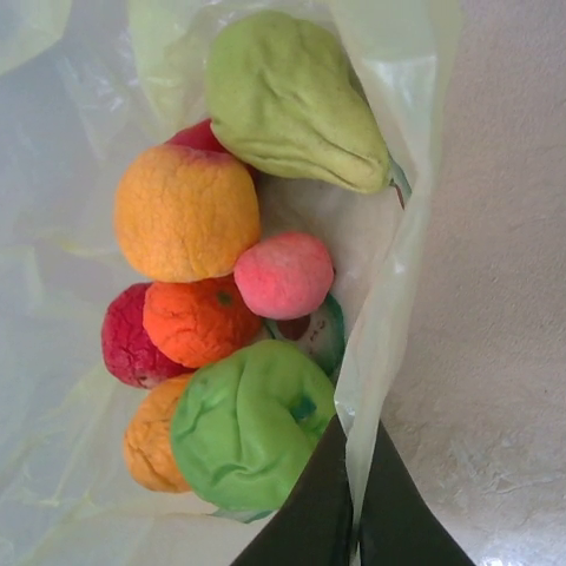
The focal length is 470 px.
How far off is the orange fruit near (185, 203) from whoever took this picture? ~0.199m.
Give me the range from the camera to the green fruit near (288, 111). ~0.182m.
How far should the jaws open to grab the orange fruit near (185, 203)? ~0.065m.
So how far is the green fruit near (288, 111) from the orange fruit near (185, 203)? ~0.060m.
